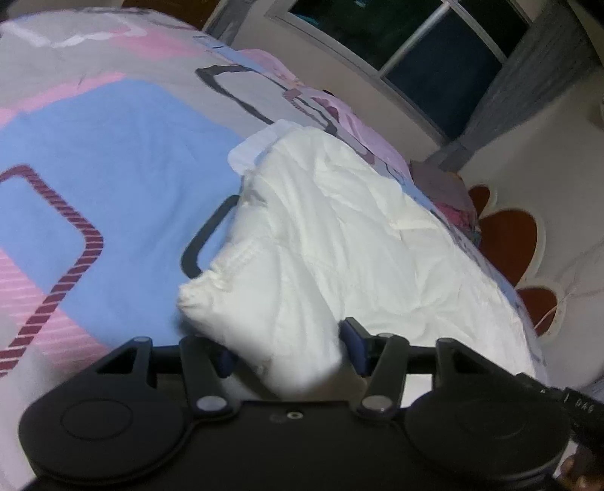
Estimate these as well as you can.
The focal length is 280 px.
[INFO] depth reading for the bed cover near (x=113, y=152): 7.2 in
[INFO] depth reading for point (x=72, y=356): 3.8 in
[INFO] depth reading for the puffy white quilted garment near (x=331, y=241): 7.0 in
[INFO] depth reading for point (x=498, y=168): 72.7 in
[INFO] depth reading for point (x=174, y=266): 6.5 in
